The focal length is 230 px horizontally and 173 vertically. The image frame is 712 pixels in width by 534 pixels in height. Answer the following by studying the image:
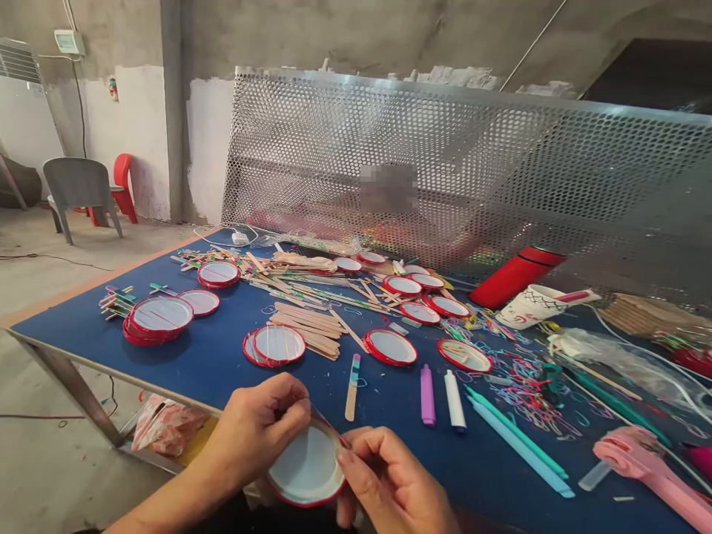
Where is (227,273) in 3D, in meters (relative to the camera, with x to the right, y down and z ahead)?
(-0.223, 0.017, 0.376)

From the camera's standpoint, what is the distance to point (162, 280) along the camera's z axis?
342 mm

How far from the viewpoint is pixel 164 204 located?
6.358ft

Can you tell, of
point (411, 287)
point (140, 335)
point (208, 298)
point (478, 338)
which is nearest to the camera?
point (140, 335)

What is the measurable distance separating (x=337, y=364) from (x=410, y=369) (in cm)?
11.1

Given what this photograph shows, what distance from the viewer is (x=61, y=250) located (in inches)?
45.73

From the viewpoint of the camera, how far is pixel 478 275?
2.793 feet

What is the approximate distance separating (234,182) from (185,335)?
1.862 ft

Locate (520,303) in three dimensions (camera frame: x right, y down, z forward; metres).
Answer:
(0.306, 0.096, 0.623)

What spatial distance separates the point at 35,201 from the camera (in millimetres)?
1418

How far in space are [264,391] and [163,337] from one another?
15.8 cm

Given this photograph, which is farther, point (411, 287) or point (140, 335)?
point (411, 287)

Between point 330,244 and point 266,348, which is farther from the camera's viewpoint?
point 330,244

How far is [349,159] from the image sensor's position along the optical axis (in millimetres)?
2956

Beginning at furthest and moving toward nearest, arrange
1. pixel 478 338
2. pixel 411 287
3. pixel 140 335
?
pixel 411 287
pixel 478 338
pixel 140 335

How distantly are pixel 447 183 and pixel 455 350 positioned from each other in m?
2.08

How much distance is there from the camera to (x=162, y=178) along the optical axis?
5.789 feet

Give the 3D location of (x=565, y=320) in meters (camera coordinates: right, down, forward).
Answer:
(0.600, 0.218, 1.009)

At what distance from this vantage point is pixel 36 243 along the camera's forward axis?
3.541ft

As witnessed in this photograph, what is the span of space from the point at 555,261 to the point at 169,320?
2.354 ft

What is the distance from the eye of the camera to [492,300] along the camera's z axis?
686mm

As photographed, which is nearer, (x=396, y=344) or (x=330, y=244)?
(x=396, y=344)

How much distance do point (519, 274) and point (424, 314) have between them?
25.1cm
